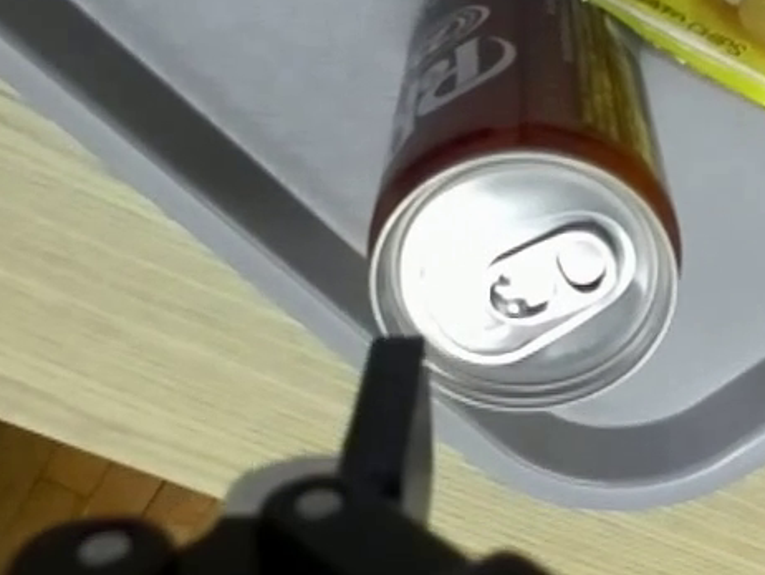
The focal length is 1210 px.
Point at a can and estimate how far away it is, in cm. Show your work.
Position in the image: (522, 217)
Edge pixels: (381, 183), (664, 183)
Span in the image = 664 - 381 = 283 px
True span ~ 4.9 cm
Depth = focal length * true span / span in the image = 1210 * 4.9 / 283 = 21.0 cm
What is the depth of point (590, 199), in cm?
20.5
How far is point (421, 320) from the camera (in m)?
0.217
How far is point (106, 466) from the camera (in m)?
1.302
